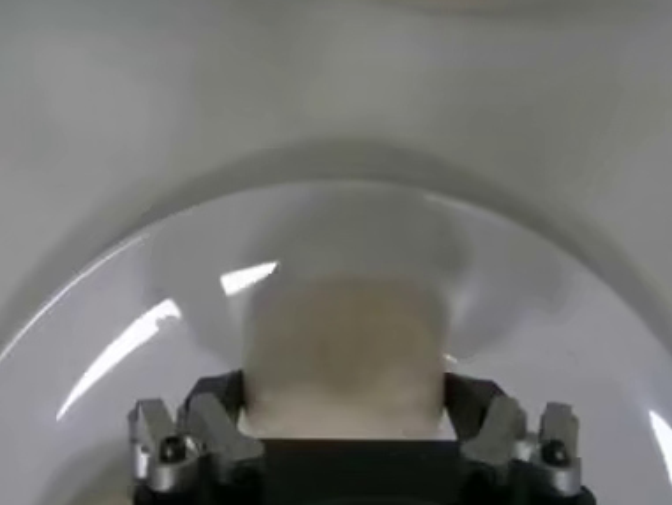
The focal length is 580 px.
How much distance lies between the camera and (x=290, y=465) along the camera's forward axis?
15.4cm

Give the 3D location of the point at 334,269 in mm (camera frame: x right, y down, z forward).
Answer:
(-1, 7, 230)

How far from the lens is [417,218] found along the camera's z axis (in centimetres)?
22.7

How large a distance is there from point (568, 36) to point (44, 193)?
240 millimetres

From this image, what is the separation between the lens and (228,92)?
0.249 meters

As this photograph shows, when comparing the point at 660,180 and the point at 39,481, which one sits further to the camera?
the point at 660,180

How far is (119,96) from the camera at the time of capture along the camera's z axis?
0.805ft

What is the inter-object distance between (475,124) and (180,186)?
0.430ft

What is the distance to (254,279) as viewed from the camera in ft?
0.751

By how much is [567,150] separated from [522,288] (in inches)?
2.70

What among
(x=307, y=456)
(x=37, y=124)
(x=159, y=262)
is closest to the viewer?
(x=307, y=456)

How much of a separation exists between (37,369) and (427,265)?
0.514 feet

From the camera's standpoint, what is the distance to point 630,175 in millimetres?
259

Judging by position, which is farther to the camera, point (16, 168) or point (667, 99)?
point (667, 99)

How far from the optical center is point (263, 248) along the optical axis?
22.7 centimetres

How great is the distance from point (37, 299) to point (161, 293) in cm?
5.9

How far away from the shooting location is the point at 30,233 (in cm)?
23.9

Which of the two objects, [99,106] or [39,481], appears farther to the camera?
[99,106]

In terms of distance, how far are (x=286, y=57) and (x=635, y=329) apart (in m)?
0.185

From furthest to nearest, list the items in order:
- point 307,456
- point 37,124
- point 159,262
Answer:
point 37,124
point 159,262
point 307,456

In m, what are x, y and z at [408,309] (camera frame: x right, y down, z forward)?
(0.028, 0.023, 0.230)

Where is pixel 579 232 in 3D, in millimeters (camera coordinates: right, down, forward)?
(106, -9, 256)

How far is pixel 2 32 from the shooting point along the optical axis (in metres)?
0.243
